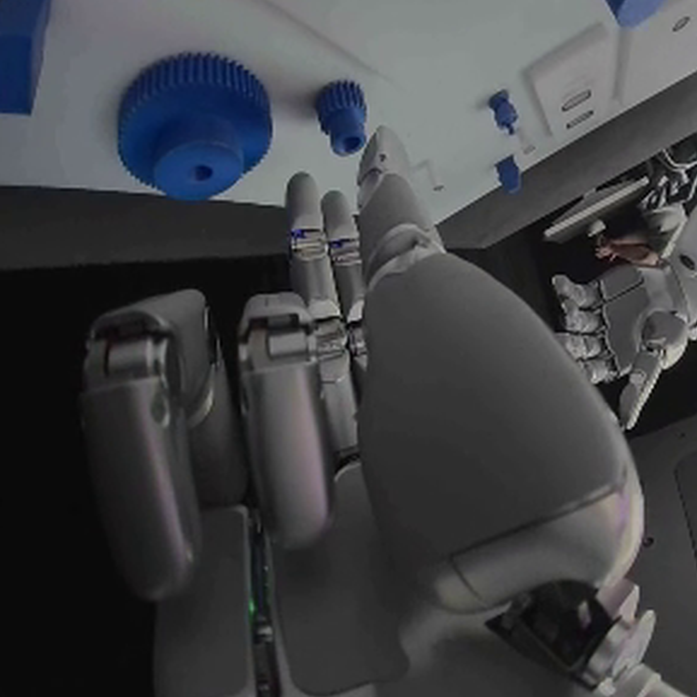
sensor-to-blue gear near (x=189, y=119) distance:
10 cm
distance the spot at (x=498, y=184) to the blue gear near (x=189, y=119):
31 cm
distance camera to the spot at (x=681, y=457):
175 cm
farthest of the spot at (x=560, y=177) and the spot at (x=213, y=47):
the spot at (x=560, y=177)
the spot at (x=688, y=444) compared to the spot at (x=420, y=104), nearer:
the spot at (x=420, y=104)
